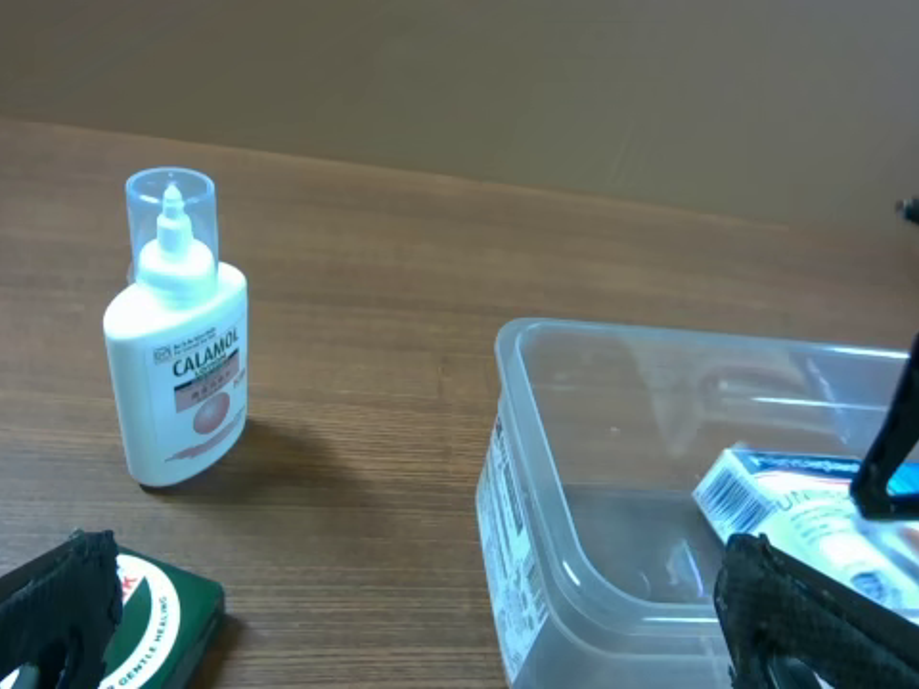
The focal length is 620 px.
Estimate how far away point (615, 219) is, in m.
0.586
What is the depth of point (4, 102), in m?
0.539
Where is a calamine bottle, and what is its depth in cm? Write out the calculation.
Position in the image: (179, 355)
Edges: (104, 327), (246, 327)
Span in pixels = 246 - 104 = 142 px
True span ≈ 5.4 cm
Depth = focal length · true span / span in pixels = 620 · 5.4 / 142 = 23.6 cm
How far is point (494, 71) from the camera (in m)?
0.541
